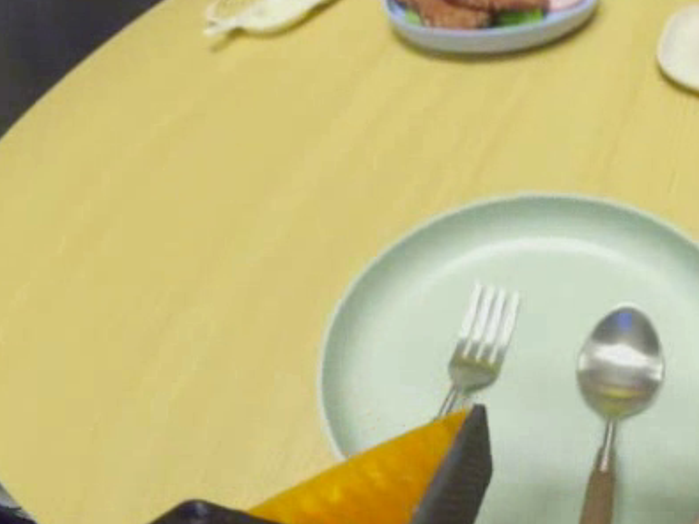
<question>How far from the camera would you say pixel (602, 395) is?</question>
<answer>9 in.</answer>
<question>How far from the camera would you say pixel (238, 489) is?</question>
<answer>10 in.</answer>
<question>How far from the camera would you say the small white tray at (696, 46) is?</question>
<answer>14 in.</answer>
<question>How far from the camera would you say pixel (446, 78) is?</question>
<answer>16 in.</answer>
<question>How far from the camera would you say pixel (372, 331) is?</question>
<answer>11 in.</answer>
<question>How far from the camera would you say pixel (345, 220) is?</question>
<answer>14 in.</answer>
